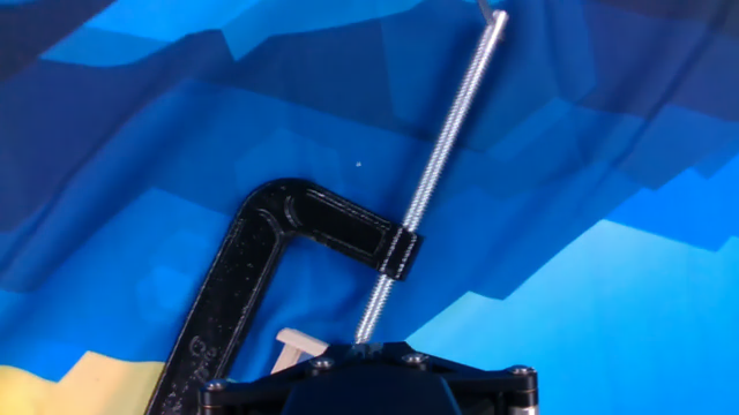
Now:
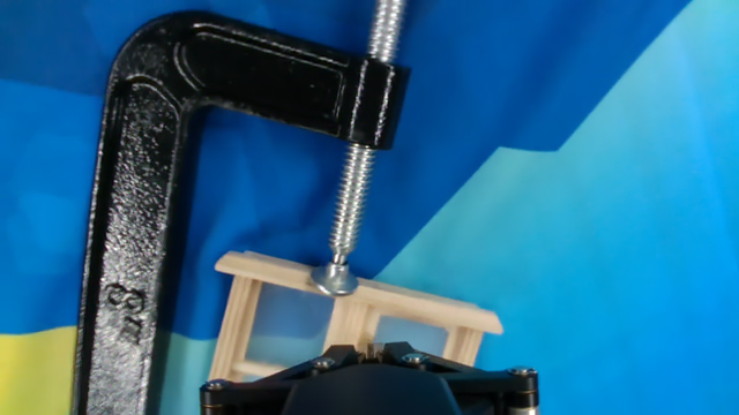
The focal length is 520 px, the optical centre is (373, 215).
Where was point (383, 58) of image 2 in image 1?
[410, 229]
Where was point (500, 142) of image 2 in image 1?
[469, 288]
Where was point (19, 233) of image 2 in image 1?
[145, 292]
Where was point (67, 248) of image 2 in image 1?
[175, 308]
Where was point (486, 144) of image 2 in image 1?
[460, 288]
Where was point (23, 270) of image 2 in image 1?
[139, 318]
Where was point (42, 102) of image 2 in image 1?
[190, 212]
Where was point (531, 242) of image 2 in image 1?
[480, 357]
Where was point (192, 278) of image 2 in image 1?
[253, 343]
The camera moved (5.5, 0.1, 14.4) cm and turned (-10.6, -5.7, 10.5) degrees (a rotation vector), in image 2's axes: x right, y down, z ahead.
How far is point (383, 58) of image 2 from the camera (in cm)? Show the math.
Same point in image 1: (410, 229)
Lens distortion: small
With the camera's turn undone = (410, 229) rotated by (10.6, 5.7, -10.5) degrees = (456, 120)
Disparity in x = 456 − 383 = 73 px
Pixels from centre = 456 − 373 = 83 px
Depth = (focal length × move right − pixels from centre × move ahead) / disparity = (520 × 5.5 − 83 × 14.4) / 73 = (2860 − 1195.2) / 73 = 1664.8 / 73 = 22.8 cm
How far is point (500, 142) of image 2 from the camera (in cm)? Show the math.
Same point in image 1: (469, 288)
Lens distortion: small
With the camera's turn undone = (469, 288) rotated by (10.6, 5.7, -10.5) degrees = (526, 169)
Disparity in y = 169 − 142 = 27 px
Pixels from centre = 169 − 215 = -46 px
Depth = (focal length × move down − pixels from centre × move ahead) / disparity = (520 × 0.1 − (-46) × 14.4) / 27 = (52 − (-662.4)) / 27 = 714.4 / 27 = 26.5 cm
